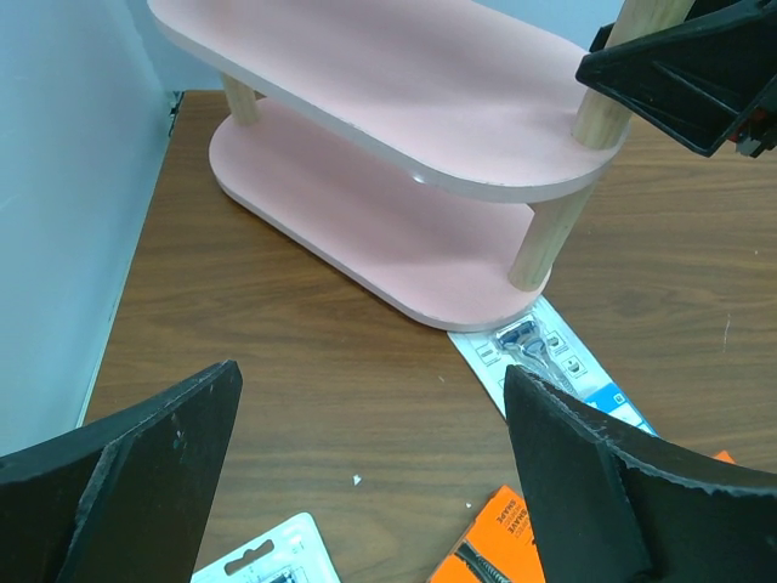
Question: How far to the left or right of where the gripper is pointing is the wooden post at <602, 118>?
a: left: 13.0 centimetres b: right: 13.0 centimetres
Answer: b

Question: quick check: the orange pack at <498, 547> left or right of the tool tip
a: right b: left
Answer: a

